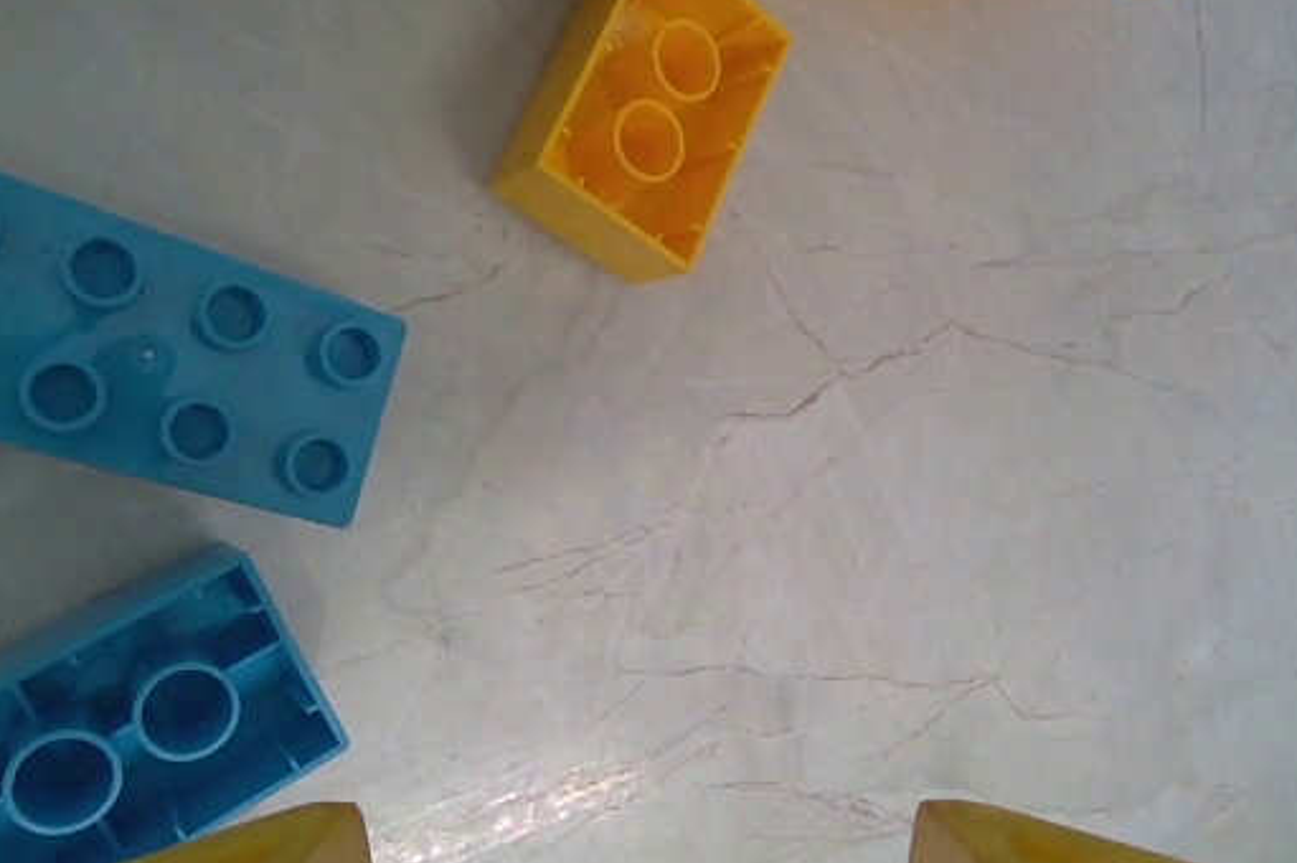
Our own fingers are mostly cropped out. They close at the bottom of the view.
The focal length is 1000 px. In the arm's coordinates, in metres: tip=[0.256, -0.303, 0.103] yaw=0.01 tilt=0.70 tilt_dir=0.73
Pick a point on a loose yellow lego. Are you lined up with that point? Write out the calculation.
Loose yellow lego: at (645, 102)
Where the gripper would land, going straight down: (361, 692)
Offset right in the picture ≈ 0.039 m
Offset up in the picture ≈ 0.095 m
Picture right, in the arm's axes = (cos(yaw), sin(yaw)) = (cos(0.01), sin(0.01)) = (1.000, 0.010)
Picture up, in the arm's axes = (-sin(yaw), cos(yaw)) = (-0.010, 1.000)
Move = offset right * picture right + offset up * picture up = 0.039 * (1.000, 0.010) + 0.095 * (-0.010, 1.000) = (0.038, 0.095) m
Goal = tip + move = (0.256, -0.303) + (0.038, 0.095) = (0.294, -0.208) m
Distance to move = sqrt(0.038^2 + 0.095^2) = 0.102 m
Lined up (within 0.02 m)? 0.102 >= 0.02, so no
